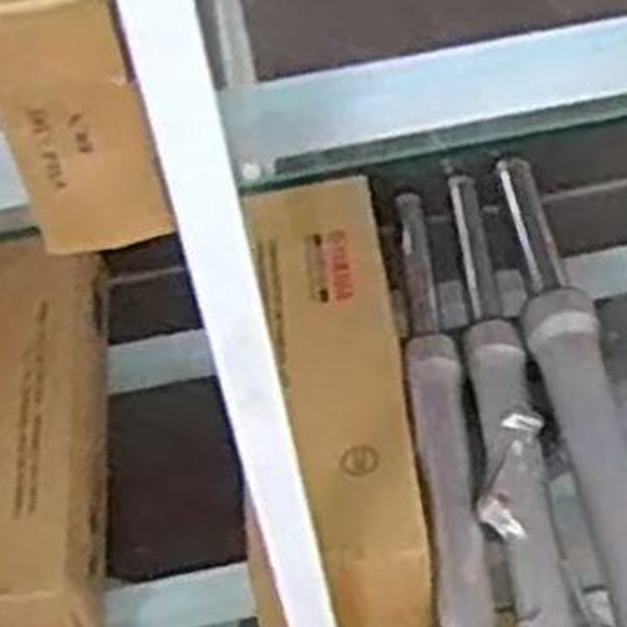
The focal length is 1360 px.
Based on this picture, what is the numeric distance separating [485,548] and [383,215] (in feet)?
0.910

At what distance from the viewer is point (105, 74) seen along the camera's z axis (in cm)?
50.7

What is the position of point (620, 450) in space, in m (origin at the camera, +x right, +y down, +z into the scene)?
(0.194, 0.087, 0.850)

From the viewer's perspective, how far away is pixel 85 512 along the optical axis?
2.756ft

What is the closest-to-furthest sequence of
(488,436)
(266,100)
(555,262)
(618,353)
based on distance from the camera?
(266,100) → (488,436) → (555,262) → (618,353)

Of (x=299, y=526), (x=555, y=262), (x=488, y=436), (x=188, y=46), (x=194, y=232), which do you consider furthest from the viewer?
(x=555, y=262)

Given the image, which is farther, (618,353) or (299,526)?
(618,353)

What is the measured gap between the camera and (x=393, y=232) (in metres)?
1.009

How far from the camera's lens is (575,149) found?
1.090 metres

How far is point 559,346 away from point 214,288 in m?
0.391

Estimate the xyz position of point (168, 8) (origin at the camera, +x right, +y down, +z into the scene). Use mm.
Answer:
(-51, -108, 488)

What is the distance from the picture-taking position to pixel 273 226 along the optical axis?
93.9cm

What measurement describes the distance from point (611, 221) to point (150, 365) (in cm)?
38.7

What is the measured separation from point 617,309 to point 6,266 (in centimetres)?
50.0

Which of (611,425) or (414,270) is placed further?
(414,270)

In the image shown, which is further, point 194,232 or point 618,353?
point 618,353

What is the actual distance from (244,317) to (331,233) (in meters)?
0.365

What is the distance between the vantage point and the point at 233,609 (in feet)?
2.976

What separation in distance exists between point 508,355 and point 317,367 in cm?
14.2

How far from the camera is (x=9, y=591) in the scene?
2.548 feet

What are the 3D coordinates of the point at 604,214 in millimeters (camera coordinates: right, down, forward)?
(237, -81, 1098)

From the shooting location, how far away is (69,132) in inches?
20.42

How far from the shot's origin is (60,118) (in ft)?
1.687
